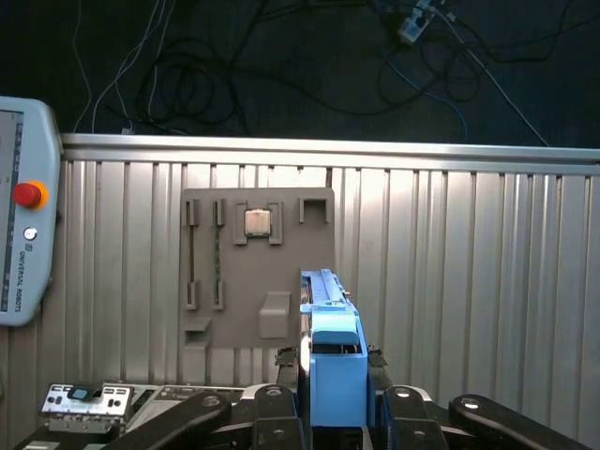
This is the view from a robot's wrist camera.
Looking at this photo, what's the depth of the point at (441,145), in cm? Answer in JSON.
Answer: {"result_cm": 50.6}
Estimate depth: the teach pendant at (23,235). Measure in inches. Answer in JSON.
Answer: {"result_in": 18.6}
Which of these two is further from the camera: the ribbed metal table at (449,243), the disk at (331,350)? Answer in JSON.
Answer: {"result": "ribbed metal table"}
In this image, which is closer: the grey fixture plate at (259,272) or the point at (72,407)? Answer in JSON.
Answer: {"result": "point at (72,407)"}
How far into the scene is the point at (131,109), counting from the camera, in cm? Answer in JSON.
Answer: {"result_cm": 134.5}
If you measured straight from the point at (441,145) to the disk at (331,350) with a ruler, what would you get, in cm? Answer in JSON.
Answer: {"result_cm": 44.1}
